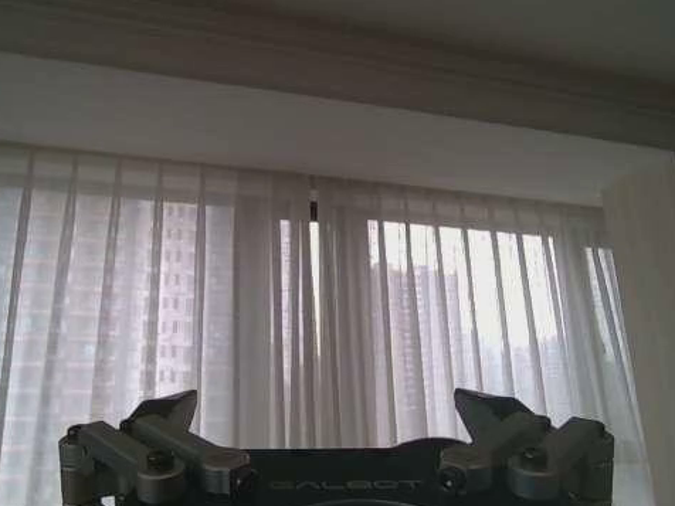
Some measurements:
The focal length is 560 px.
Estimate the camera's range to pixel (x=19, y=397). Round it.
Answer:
I'd estimate 213 cm.
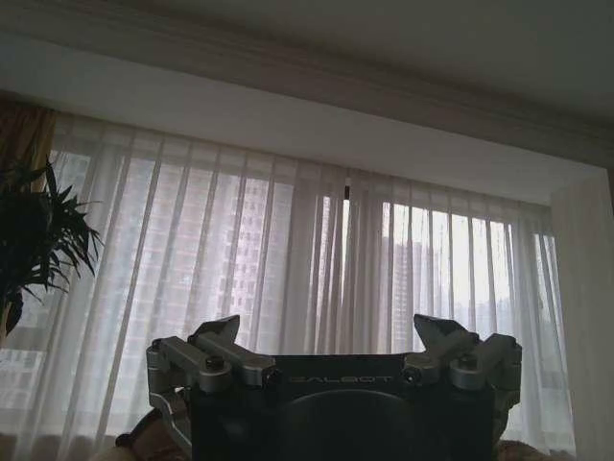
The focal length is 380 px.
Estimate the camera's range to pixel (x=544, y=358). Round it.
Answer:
I'd estimate 289 cm.
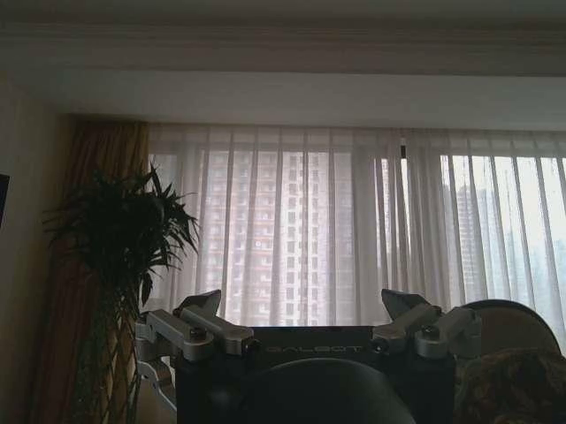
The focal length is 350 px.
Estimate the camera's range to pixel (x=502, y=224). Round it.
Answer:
I'd estimate 259 cm.
